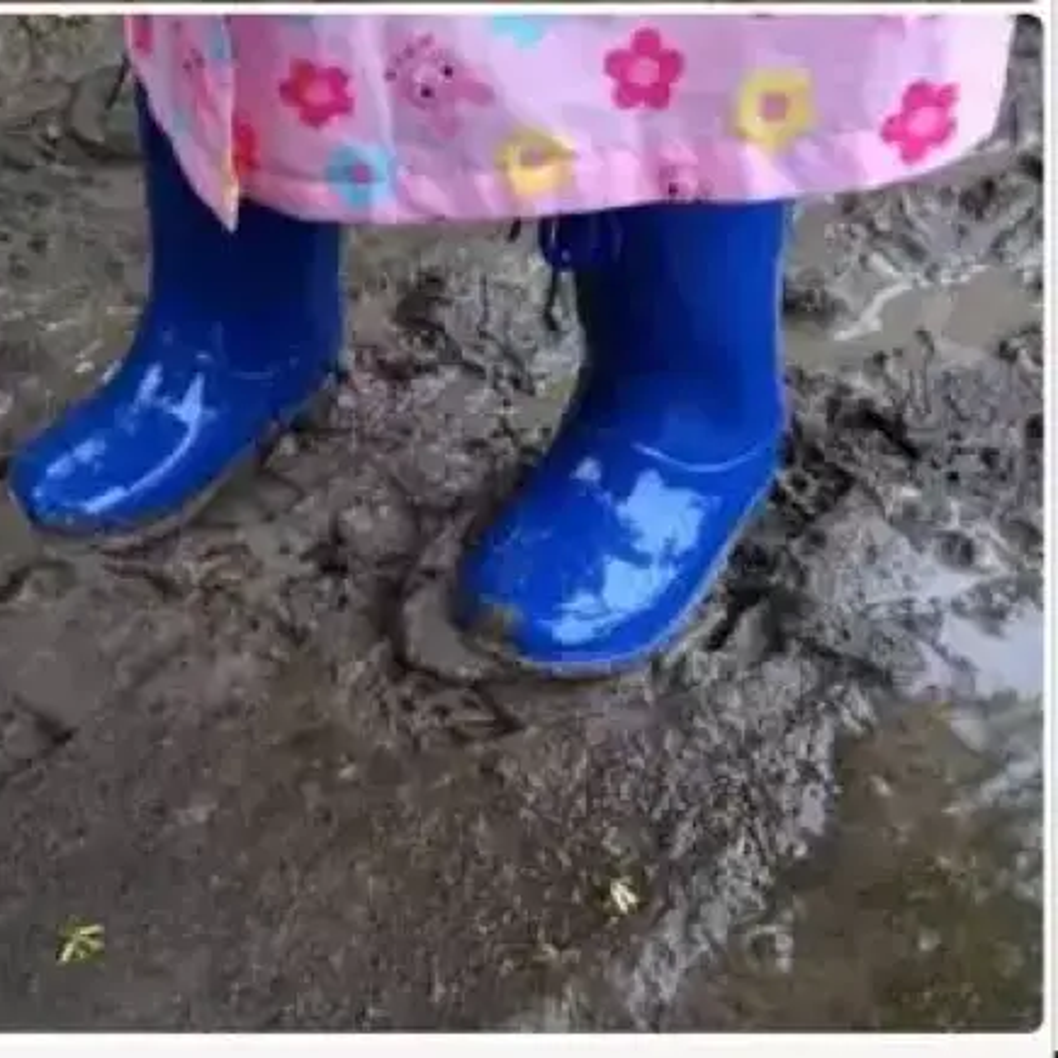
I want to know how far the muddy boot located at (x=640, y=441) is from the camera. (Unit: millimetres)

1451 millimetres

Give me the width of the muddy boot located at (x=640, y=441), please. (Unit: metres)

0.084 metres

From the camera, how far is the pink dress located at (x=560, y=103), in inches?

51.2 inches

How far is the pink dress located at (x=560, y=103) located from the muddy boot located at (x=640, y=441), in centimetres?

19.4 centimetres

